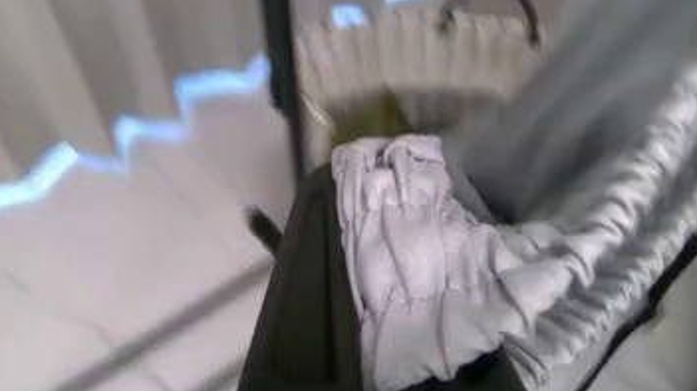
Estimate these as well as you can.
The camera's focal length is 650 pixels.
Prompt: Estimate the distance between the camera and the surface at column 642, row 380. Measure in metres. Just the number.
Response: 1.10

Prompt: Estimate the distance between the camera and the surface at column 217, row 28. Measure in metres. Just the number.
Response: 1.47

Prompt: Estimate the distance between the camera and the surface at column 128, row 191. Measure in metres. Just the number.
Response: 1.37

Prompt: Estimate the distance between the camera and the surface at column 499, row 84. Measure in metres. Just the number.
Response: 1.06

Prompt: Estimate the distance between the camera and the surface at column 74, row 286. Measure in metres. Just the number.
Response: 1.21

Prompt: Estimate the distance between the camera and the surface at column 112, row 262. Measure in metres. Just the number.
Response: 1.25

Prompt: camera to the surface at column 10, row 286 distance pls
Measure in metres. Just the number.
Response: 1.21

